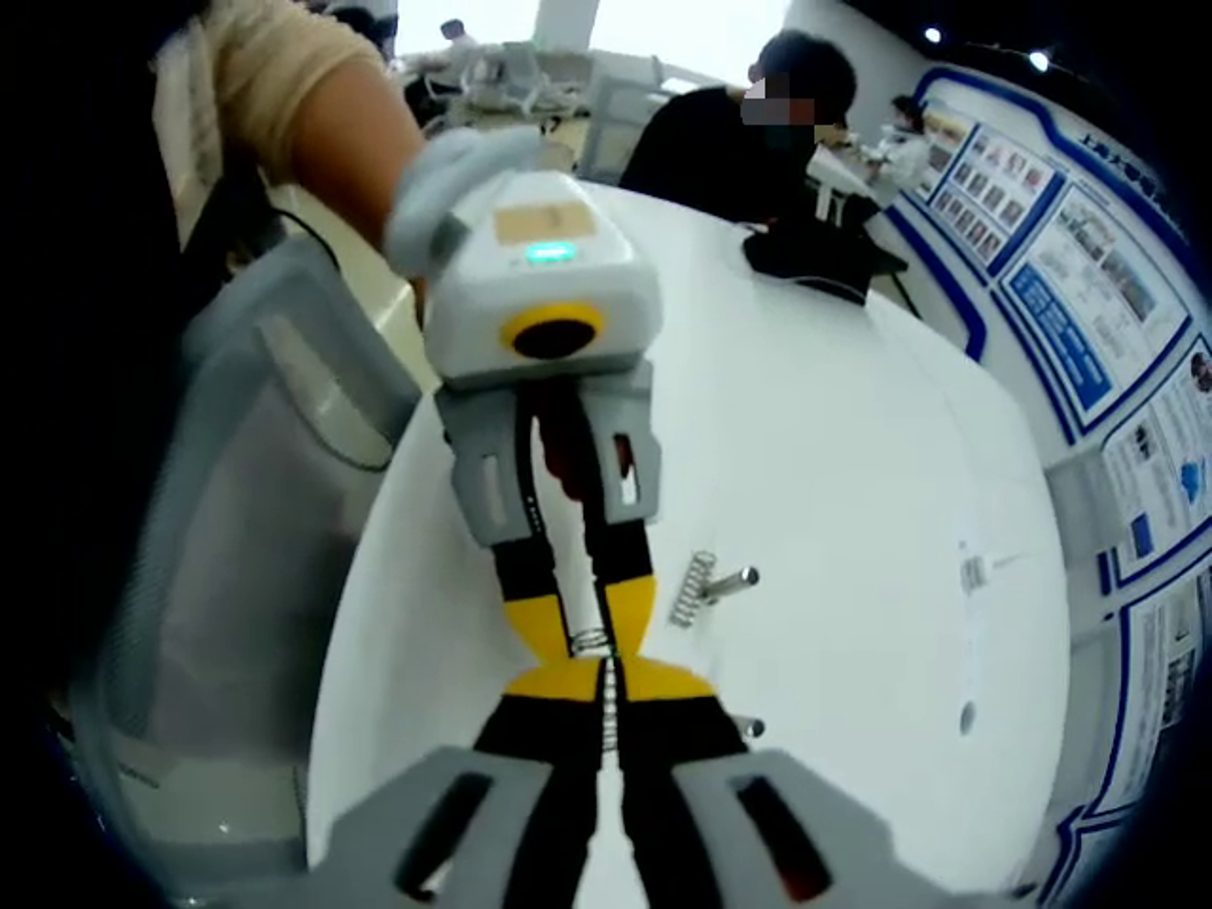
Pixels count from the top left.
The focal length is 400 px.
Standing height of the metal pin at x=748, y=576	58 mm
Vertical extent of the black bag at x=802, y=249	98 mm
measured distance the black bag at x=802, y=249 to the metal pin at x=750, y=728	540 mm
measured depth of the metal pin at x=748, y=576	209 mm
